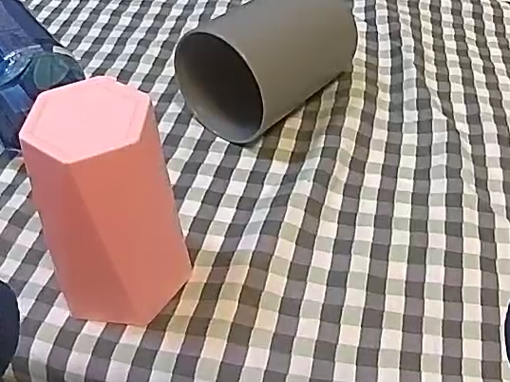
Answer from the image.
### From the camera's view, which of the two is not the leftmost: the blue bottle at <4, 57> or the pink hexagonal cup at <93, 156>?
the pink hexagonal cup

### To drag the blue bottle at <4, 57> away from the pink hexagonal cup at <93, 156>, should I pull it rightward in the picture?
no

### If a horizontal line sweeps up the photo from its bottom edge, which would it touch first, the grey cup at <256, 62> or the pink hexagonal cup at <93, 156>?
the pink hexagonal cup

### Would a depth camera at this viewpoint give the pink hexagonal cup at <93, 156> a lesser depth reading than the blue bottle at <4, 57>?
yes

### Suppose you list the objects from nearest to farthest relative to the camera. Is the pink hexagonal cup at <93, 156> listed later than the blue bottle at <4, 57>?
no

